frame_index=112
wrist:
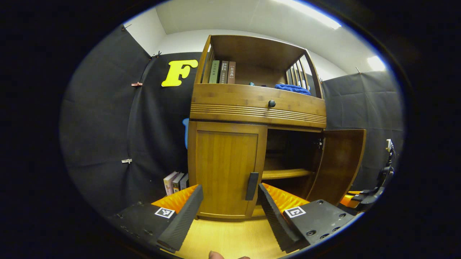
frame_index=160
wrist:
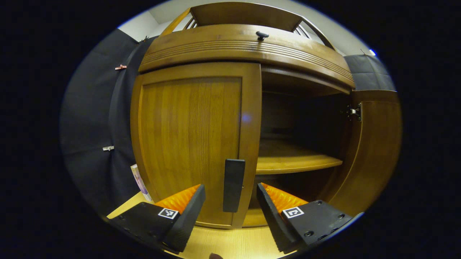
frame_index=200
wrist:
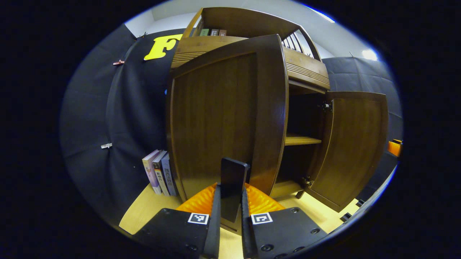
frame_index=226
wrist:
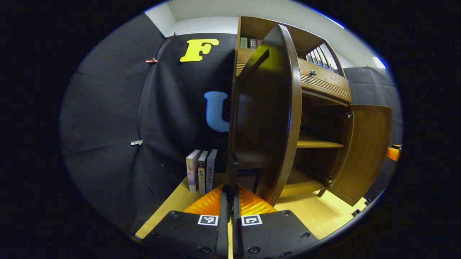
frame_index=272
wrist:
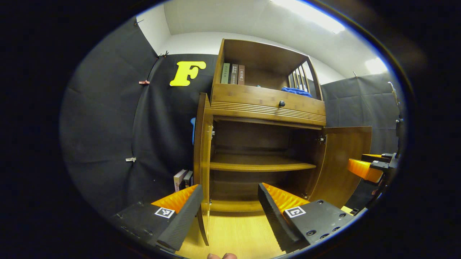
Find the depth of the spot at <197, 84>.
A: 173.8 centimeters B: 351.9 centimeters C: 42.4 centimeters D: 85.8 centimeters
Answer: D: 85.8 centimeters
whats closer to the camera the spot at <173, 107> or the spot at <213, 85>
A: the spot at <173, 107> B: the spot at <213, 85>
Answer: B: the spot at <213, 85>
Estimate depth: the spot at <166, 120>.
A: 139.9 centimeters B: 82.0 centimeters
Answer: B: 82.0 centimeters
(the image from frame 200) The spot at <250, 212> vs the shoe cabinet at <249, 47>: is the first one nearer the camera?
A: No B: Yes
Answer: B: Yes
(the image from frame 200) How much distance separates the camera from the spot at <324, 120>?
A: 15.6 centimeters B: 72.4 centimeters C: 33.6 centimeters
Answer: C: 33.6 centimeters
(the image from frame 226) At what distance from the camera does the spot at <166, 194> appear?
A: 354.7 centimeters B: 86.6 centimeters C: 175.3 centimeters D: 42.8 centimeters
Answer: B: 86.6 centimeters
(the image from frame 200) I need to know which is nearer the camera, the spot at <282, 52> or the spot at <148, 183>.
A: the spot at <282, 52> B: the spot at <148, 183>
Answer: A: the spot at <282, 52>
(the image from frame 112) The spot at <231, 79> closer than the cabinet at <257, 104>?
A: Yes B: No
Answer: B: No
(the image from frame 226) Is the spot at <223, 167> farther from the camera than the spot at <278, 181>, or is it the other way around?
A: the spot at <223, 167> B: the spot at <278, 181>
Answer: A: the spot at <223, 167>
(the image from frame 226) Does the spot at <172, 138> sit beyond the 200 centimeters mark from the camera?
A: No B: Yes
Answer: A: No
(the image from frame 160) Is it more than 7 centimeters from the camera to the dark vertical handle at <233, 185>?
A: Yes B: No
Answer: A: Yes
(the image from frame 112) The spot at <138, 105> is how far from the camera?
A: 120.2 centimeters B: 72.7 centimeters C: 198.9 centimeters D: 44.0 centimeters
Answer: B: 72.7 centimeters
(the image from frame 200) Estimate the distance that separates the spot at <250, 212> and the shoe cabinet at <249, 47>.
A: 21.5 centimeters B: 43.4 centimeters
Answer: A: 21.5 centimeters
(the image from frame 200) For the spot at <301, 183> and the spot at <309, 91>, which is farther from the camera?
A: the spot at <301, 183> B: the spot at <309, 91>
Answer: A: the spot at <301, 183>
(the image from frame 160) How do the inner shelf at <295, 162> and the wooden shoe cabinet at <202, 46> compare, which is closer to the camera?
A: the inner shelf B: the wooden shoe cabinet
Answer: B: the wooden shoe cabinet
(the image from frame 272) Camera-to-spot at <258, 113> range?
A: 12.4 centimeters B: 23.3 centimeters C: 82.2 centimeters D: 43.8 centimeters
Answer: D: 43.8 centimeters
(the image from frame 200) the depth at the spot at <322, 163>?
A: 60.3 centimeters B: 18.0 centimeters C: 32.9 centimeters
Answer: C: 32.9 centimeters
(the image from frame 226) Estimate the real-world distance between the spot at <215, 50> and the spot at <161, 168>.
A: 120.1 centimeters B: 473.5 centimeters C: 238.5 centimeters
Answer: A: 120.1 centimeters
